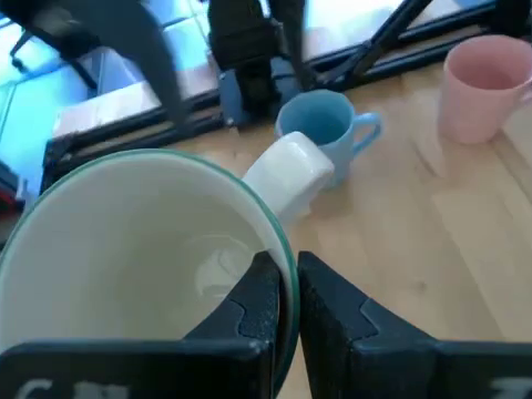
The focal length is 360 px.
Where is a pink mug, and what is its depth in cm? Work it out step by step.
Pixel: (494, 68)
Edge pixels: (456, 47), (509, 115)
Size in pixels = √((509 - 456)² + (115 - 47)²) = 86 px
Actual size ≈ 9.9 cm
Distance from the camera = focal length × actual size / size in pixels = 360 × 9.9 / 86 = 41.4 cm
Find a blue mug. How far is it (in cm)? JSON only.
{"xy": [317, 114], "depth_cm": 44.1}
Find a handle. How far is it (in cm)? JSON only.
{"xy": [369, 118], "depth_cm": 41.1}
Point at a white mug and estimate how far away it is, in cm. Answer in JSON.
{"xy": [134, 242], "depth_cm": 13.3}
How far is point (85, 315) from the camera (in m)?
0.12
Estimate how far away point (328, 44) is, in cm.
58.7
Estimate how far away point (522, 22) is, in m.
0.48
